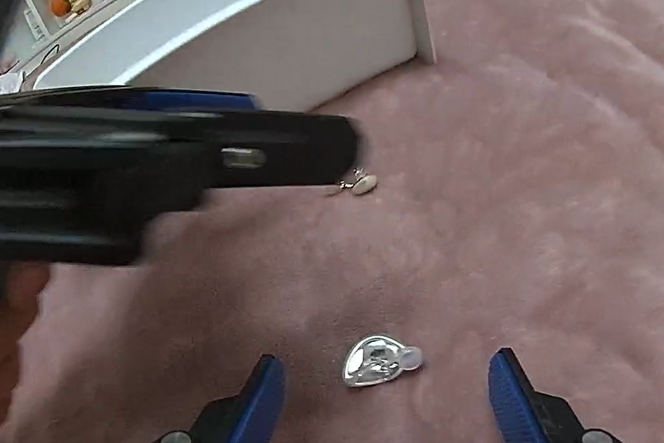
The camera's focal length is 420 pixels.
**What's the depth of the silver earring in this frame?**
15.1 centimeters

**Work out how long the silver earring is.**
3.0 centimeters

